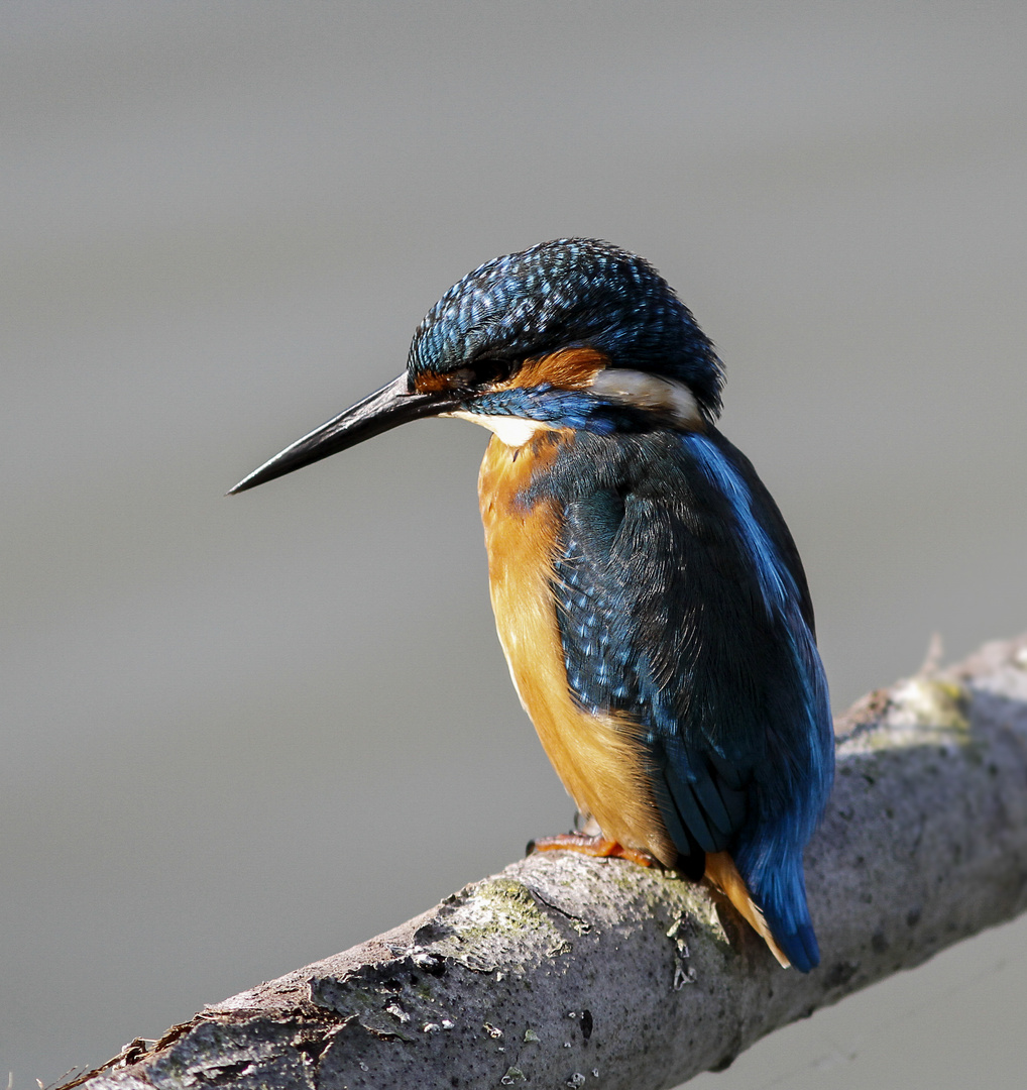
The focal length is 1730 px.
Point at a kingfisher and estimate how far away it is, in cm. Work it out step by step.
Pixel: (630, 571)
Edges: (493, 260), (804, 969)
Size in pixels = sqrt((804 - 493)^2 + (969 - 260)^2) = 774 px
Actual size: about 12.8 cm
Distance = focal length * actual size / size in pixels = 1730 * 12.8 / 774 = 28.6 cm
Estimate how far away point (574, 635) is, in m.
0.286
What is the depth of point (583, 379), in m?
0.292
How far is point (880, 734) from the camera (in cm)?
33.8
